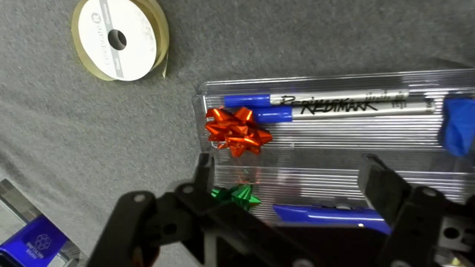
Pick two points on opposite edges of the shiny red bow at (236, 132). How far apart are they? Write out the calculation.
Physical span ≈ 5.8 cm
Opposite edges: (209, 133), (268, 131)
Span in pixels = √((268 − 209)² + (133 − 131)²) = 59 px
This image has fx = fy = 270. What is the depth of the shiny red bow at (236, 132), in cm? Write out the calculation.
Distance from the camera = focal length × physical span / span in pixels = 270 × 5.8 / 59 = 26.5 cm
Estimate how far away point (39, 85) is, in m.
0.330
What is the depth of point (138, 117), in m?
0.324
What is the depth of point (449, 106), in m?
0.231
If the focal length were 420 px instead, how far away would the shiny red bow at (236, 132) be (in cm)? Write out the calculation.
Distance from the camera = focal length × physical span / span in pixels = 420 × 5.8 / 59 = 41.3 cm
